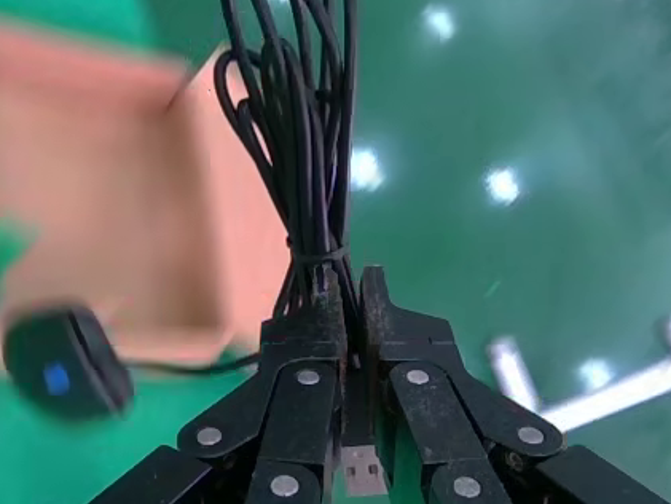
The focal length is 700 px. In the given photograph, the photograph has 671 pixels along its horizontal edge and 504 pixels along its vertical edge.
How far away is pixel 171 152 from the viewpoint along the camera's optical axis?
54.8 cm

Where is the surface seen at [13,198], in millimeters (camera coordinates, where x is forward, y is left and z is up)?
(474, 224, 37)

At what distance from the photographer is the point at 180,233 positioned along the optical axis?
53.0 centimetres

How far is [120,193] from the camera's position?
524mm

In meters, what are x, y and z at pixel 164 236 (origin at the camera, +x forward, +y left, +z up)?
(0.531, 0.132, 0.011)

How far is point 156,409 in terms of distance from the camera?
45.5 centimetres

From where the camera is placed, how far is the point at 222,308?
1.596 ft

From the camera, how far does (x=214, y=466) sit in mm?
96

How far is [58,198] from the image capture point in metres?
0.494

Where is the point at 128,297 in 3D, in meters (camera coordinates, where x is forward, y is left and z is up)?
(0.492, 0.149, -0.033)

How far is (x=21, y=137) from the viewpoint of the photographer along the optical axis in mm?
495

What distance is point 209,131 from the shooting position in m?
0.532
